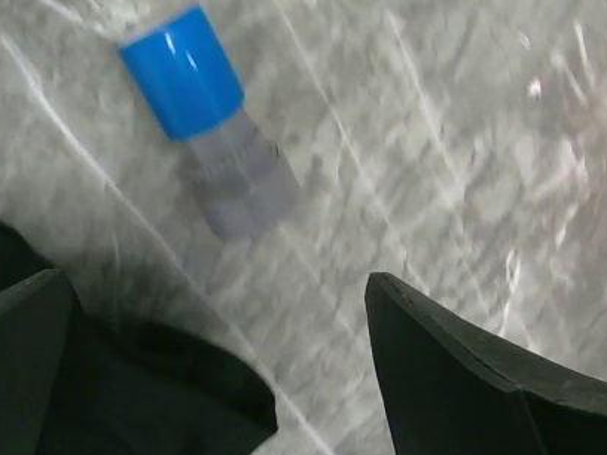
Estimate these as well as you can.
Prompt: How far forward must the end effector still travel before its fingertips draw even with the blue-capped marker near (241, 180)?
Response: 39 mm from the fingertips.

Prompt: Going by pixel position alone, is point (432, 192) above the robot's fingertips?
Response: Yes.

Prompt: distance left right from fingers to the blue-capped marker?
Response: Roughly 7 mm to the right for the blue-capped marker.

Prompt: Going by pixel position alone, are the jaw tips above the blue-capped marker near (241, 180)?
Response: No.

